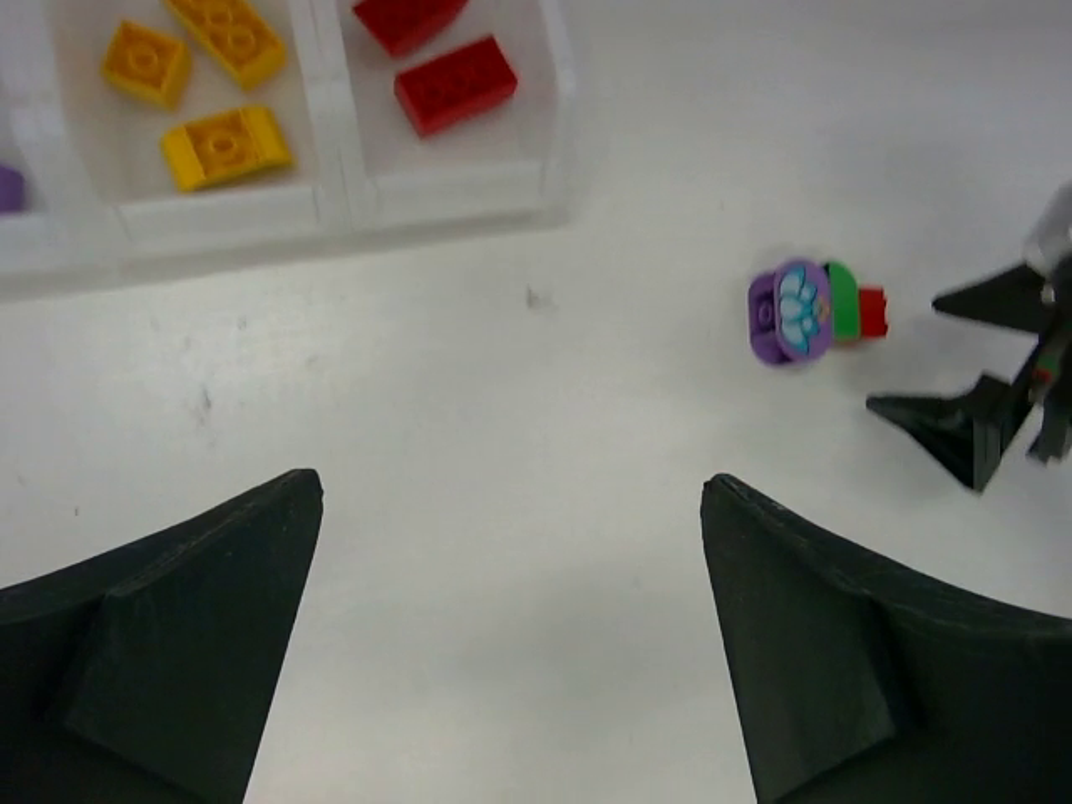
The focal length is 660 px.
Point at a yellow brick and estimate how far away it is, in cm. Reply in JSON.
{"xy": [146, 62], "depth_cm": 34.1}
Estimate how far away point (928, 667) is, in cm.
6.2
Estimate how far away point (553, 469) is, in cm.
38.4
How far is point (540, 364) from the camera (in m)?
0.387
